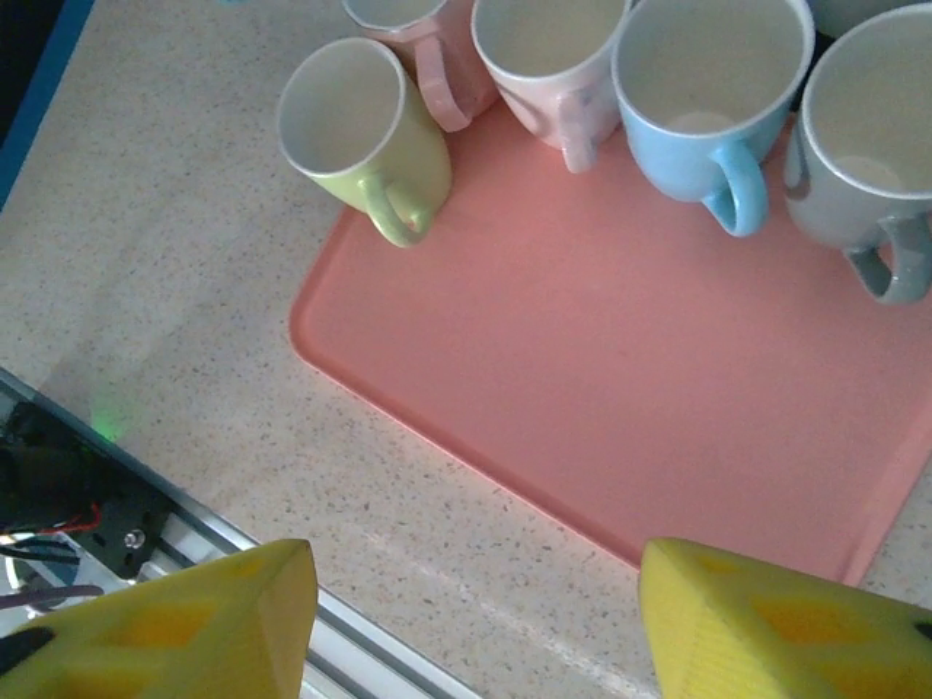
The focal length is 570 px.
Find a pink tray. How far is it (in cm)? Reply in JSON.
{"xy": [656, 374], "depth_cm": 33.3}
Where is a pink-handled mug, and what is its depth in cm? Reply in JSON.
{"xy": [425, 29], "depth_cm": 29.6}
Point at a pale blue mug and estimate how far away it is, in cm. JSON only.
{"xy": [707, 72], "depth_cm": 27.2}
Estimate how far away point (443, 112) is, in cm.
30.8
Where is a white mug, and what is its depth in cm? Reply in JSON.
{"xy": [545, 50], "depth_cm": 30.1}
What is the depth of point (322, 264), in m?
0.42
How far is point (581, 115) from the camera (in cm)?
27.8
